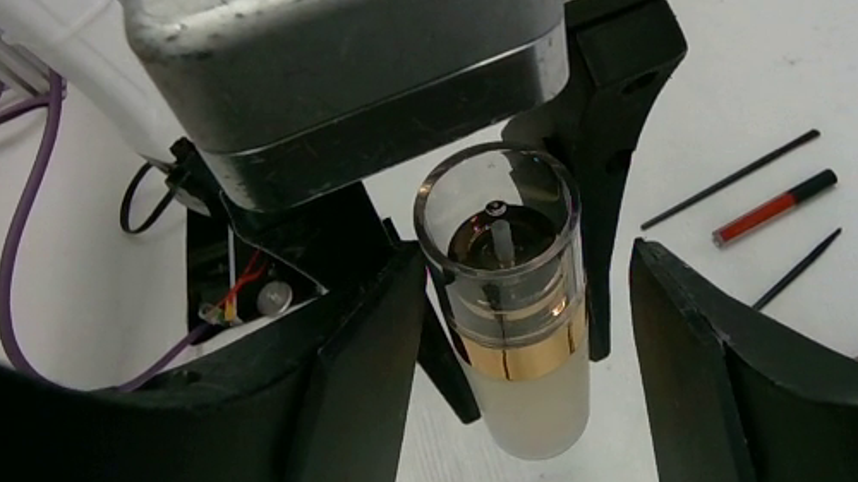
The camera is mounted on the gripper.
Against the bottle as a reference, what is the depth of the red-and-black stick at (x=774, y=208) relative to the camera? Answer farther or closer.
farther
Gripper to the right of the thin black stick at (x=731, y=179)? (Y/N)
N
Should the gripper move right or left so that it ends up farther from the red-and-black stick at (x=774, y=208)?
left
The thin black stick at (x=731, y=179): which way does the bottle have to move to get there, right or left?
right
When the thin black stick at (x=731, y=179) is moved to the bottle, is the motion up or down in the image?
down
